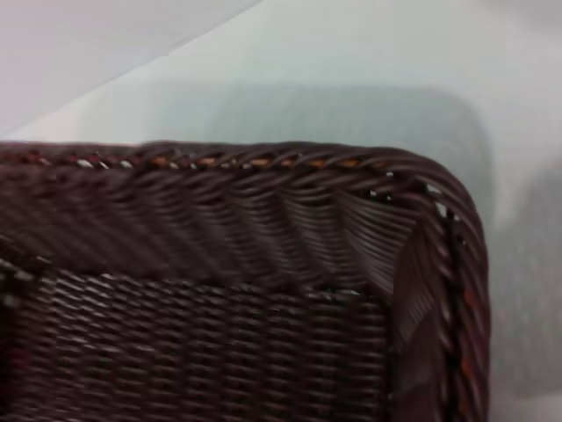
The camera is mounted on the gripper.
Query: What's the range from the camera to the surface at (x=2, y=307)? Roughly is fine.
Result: Maybe 35 cm.
